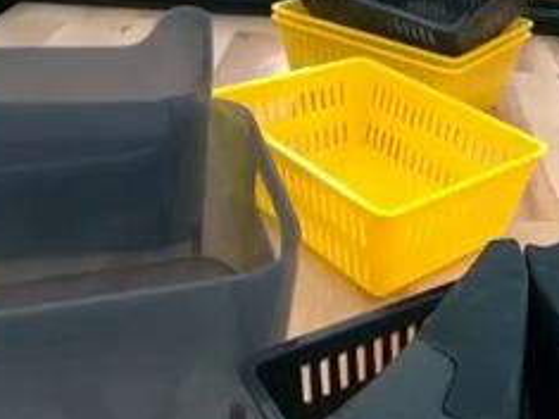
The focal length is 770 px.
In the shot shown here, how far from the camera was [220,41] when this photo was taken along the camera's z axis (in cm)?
67.5

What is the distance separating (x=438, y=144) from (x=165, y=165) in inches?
6.08

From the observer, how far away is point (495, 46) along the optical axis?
496 mm

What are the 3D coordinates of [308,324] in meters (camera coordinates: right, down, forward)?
(0.014, 0.050, 0.355)

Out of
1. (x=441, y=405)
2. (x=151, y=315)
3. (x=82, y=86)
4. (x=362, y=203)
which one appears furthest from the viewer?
(x=82, y=86)

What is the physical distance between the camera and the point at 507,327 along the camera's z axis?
0.077 m

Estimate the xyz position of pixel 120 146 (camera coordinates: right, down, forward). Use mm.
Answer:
(-69, -29, 373)

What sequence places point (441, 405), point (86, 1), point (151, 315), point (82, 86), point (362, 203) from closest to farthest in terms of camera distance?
1. point (441, 405)
2. point (151, 315)
3. point (362, 203)
4. point (82, 86)
5. point (86, 1)

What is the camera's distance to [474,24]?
1.504ft

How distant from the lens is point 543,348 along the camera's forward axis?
0.087 meters

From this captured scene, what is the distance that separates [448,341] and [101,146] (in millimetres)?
315

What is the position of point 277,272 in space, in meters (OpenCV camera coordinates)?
(0.001, 0.020, 0.267)

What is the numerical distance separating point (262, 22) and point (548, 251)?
25.64 inches

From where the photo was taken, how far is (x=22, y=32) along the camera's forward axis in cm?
69.3

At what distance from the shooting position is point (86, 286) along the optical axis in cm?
39.8

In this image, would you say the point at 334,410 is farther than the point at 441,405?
Yes

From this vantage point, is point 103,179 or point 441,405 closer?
point 441,405

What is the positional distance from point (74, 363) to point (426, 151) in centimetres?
24.8

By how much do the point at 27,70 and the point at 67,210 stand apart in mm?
107

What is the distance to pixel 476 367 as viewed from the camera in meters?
0.068

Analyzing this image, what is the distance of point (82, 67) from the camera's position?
0.453 m

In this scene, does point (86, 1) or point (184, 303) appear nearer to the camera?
point (184, 303)

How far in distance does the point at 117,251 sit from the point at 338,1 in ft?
0.706
